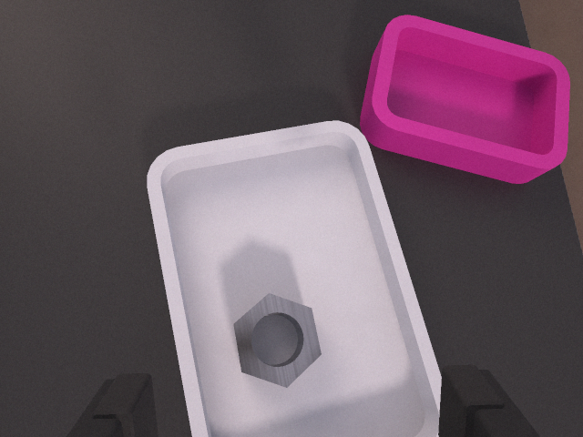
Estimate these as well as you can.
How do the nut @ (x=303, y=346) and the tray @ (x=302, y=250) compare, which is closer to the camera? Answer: the nut
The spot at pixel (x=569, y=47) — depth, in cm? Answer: Estimated at 68.8 cm.
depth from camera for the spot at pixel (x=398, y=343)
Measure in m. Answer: 0.198 m.
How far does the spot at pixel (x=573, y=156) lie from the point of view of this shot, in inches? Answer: It's 27.2 in away.
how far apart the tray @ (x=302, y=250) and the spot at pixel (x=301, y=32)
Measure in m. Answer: About 0.121 m apart.
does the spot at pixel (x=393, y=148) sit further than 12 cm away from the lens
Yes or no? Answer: Yes
